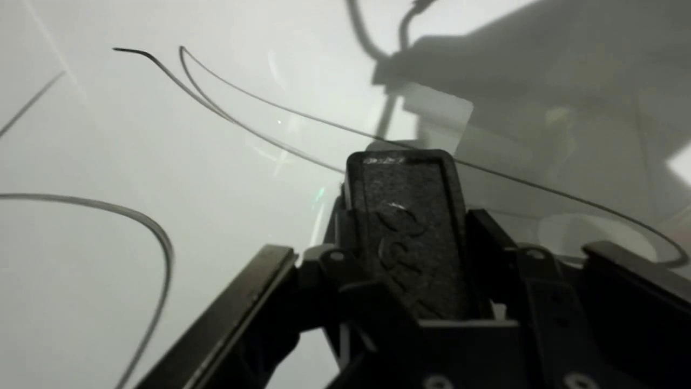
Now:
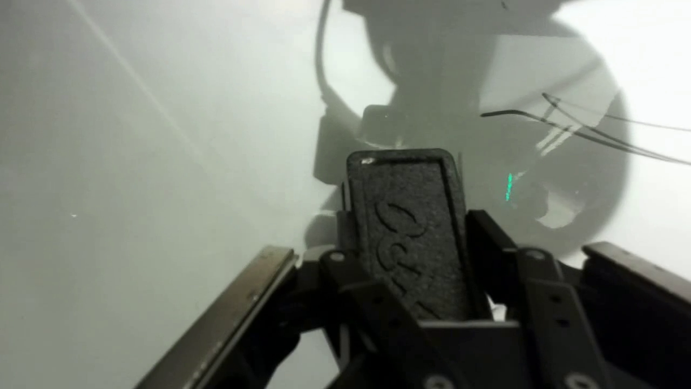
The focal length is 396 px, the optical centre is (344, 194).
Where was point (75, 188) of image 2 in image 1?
out of view
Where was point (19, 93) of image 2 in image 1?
out of view
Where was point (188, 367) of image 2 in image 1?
on the gripper
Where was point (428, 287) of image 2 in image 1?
moved
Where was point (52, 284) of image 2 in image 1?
out of view
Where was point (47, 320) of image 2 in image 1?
out of view
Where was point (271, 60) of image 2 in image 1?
out of view
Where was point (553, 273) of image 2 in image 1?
on the gripper
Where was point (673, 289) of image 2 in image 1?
on the gripper
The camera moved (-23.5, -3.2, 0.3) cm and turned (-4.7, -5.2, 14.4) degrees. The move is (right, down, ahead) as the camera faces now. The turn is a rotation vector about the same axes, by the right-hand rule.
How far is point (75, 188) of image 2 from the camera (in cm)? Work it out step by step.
Match in image 1: out of view, so can't triangulate
Depth: about 26.4 cm
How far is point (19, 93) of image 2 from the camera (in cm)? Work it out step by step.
Match in image 1: out of view, so can't triangulate
Depth: about 28.4 cm
